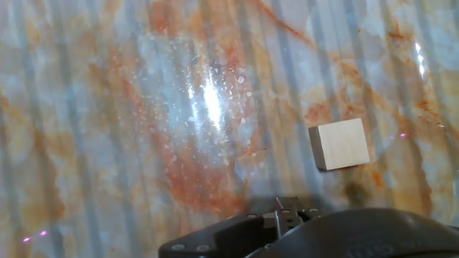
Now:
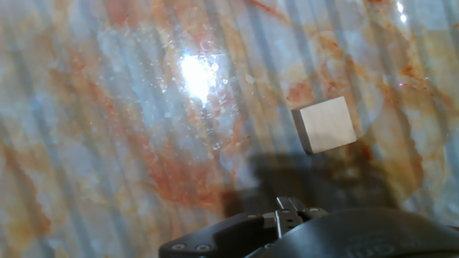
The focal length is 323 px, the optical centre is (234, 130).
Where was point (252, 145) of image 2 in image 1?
[267, 157]
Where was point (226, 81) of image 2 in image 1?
[249, 94]
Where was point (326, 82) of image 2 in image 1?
[344, 105]
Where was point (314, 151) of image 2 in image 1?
[328, 167]
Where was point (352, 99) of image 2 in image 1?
[368, 125]
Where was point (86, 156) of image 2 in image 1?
[109, 148]
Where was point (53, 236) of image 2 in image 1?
[65, 222]
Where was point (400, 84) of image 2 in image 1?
[415, 117]
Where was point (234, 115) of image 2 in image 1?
[253, 126]
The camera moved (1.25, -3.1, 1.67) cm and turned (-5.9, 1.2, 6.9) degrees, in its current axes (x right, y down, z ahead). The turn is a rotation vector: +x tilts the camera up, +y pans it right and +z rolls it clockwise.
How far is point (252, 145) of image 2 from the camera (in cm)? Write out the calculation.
Match in image 1: (267, 157)
Lens distortion: small
Corrected for the turn = (267, 157) rotated by (5.9, -1.2, -6.9) degrees = (261, 120)
Disparity in y = 120 − 145 = -25 px
Pixels from centre = 120 − 130 = -10 px
Depth = (focal length × move down − pixels from centre × move ahead) / disparity = (323 × (-3.1) − (-10) × 1.67) / (-25) = (-1001.3 − (-16.7)) / (-25) = -984.6 / (-25) = 39.4 cm
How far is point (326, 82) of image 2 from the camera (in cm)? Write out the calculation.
Match in image 1: (344, 105)
Lens distortion: small
Corrected for the turn = (344, 105) rotated by (5.9, -1.2, -6.9) degrees = (332, 59)
Disparity in y = 59 − 82 = -23 px
Pixels from centre = 59 − 130 = -71 px
Depth = (focal length × move down − pixels from centre × move ahead) / disparity = (323 × (-3.1) − (-71) × 1.67) / (-23) = (-1001.3 − (-118.57)) / (-23) = -882.73 / (-23) = 38.4 cm
